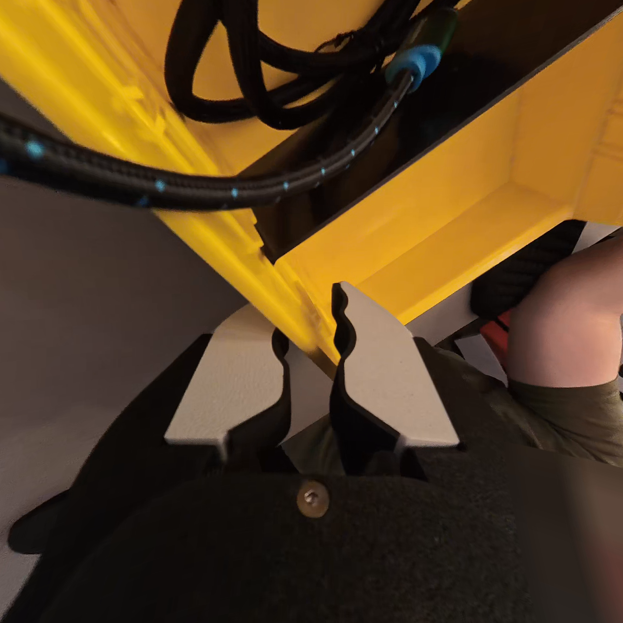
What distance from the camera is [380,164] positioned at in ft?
0.327

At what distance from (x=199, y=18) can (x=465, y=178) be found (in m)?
0.197

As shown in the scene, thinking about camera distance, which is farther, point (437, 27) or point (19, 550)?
point (19, 550)

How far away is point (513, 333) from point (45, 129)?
476 mm

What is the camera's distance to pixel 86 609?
3.9 cm

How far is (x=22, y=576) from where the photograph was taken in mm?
356

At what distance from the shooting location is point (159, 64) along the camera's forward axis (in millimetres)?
106

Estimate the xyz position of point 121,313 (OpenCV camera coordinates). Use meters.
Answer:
(-0.119, 0.001, 0.175)

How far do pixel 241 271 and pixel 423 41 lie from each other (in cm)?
9.7

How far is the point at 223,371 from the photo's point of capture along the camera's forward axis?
81 mm

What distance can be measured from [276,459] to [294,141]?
488mm

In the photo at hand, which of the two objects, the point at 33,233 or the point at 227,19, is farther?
the point at 33,233

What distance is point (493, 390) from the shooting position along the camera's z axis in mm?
421

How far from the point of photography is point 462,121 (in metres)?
0.091

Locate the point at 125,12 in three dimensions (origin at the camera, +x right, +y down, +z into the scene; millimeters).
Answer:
(-64, -104, 95)

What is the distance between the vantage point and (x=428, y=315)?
32.7cm

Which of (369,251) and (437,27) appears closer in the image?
(437,27)

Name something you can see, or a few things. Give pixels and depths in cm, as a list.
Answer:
- black divider [449, 102]: 9.8 cm
- yellow bin [432, 226]: 22.3 cm
- olive sleeve [573, 414]: 34.4 cm
